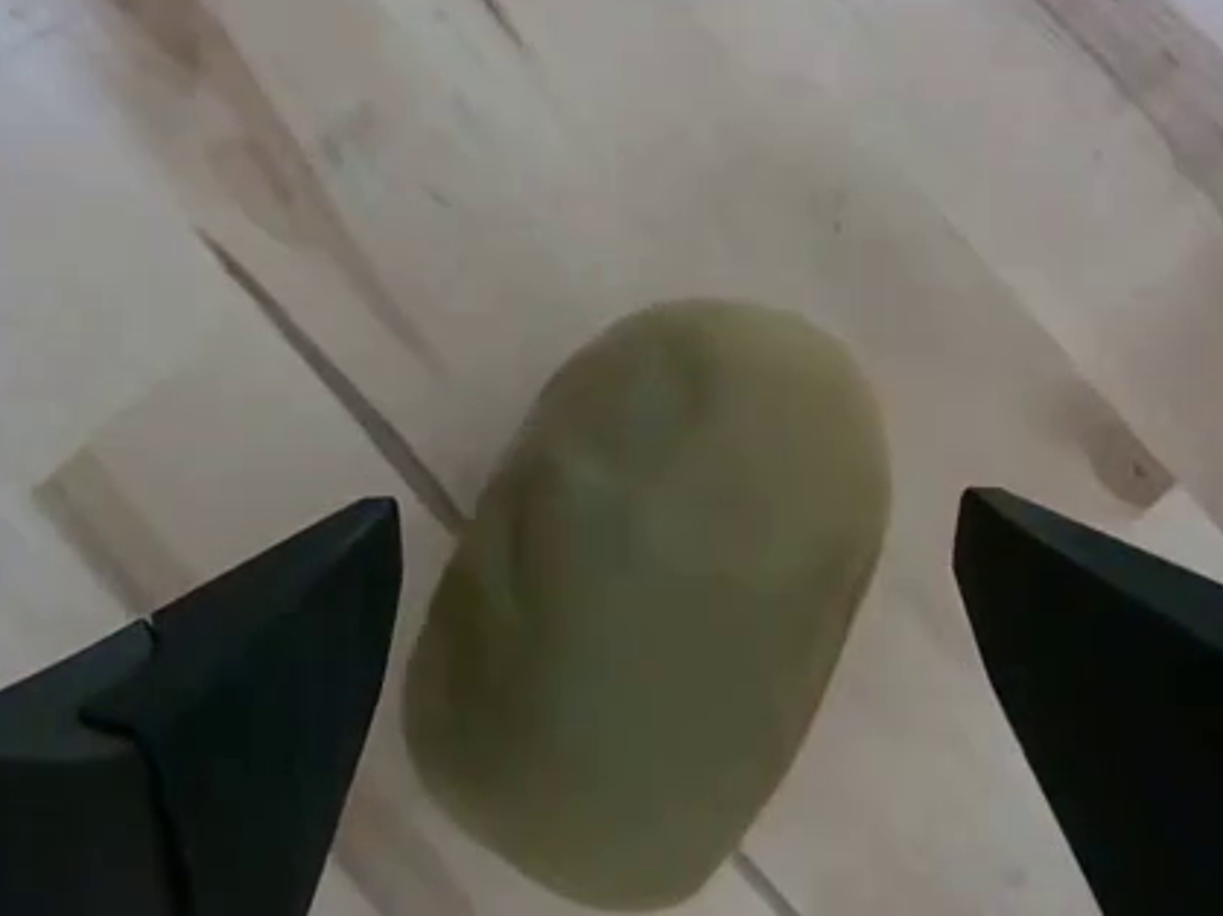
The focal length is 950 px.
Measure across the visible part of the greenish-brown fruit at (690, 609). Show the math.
Real size: about 4.4 cm
Opposite edges: (475, 516), (833, 671)
Apparent size = sqrt((833 - 475)^2 + (671 - 516)^2) = 390 px
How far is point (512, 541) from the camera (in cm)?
10.0
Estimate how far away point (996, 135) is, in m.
0.14
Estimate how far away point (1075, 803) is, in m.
0.09
